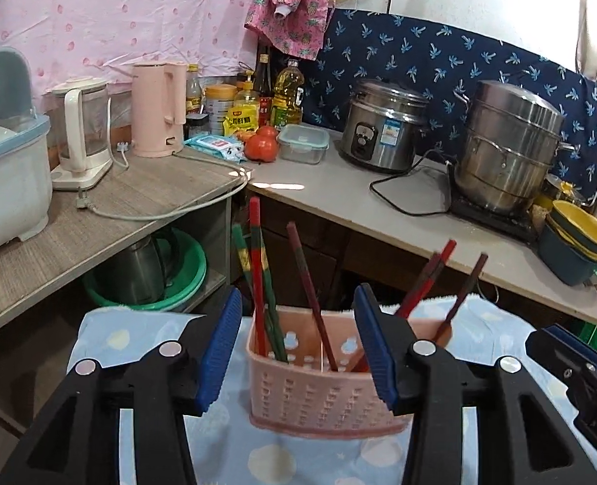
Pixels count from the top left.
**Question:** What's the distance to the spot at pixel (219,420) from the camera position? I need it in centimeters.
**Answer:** Approx. 29.1 cm

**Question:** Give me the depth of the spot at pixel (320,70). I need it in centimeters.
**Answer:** Approx. 107.5 cm

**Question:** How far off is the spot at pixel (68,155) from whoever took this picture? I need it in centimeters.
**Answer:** Approx. 49.9 cm

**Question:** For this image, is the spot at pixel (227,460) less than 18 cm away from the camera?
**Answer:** No

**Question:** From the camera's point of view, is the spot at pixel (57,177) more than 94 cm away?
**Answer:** No

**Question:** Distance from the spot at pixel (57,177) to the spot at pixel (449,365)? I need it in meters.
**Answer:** Approx. 0.723 m

